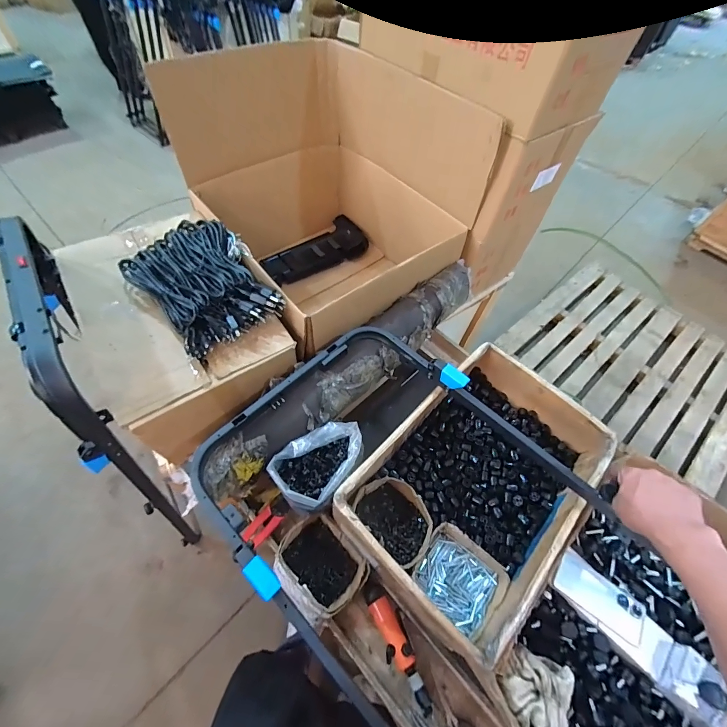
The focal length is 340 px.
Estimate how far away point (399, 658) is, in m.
0.638
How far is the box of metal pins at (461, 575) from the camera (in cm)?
66.6
